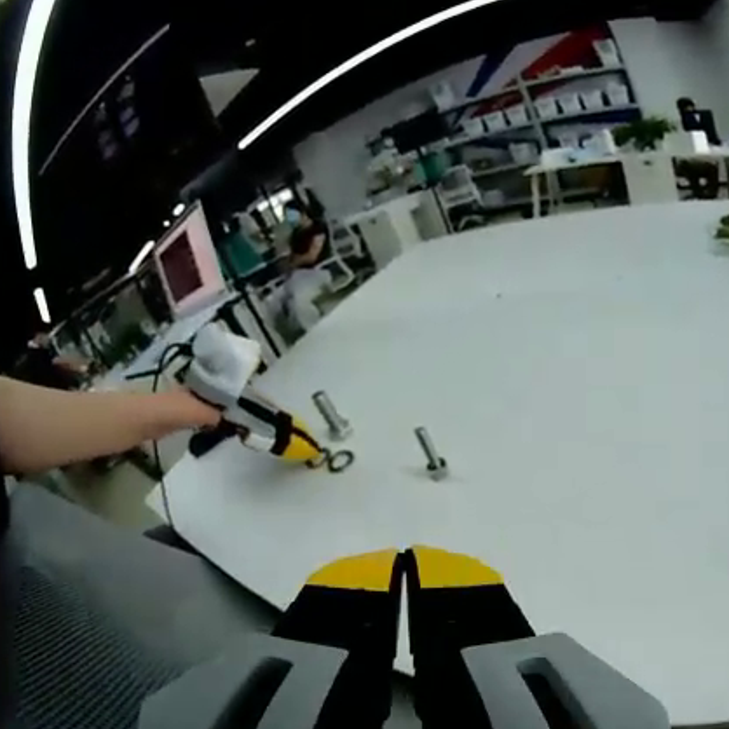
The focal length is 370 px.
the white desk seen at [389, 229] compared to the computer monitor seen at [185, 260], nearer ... the computer monitor
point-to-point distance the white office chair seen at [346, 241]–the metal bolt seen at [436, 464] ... 3820 mm
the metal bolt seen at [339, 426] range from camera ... 465 mm
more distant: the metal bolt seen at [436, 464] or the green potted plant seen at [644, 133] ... the green potted plant
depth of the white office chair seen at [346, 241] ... 3765 mm
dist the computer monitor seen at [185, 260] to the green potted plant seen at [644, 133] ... 3357 mm
